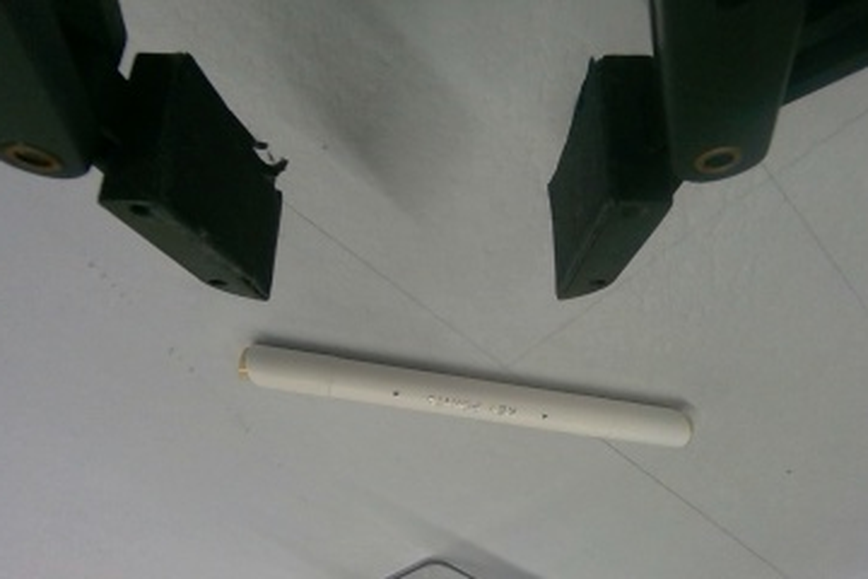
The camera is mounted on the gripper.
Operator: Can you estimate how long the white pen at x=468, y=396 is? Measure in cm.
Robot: I'd put the white pen at x=468, y=396 at 14.5 cm.
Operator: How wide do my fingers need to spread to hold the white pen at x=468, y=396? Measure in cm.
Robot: I'd estimate 1.2 cm.
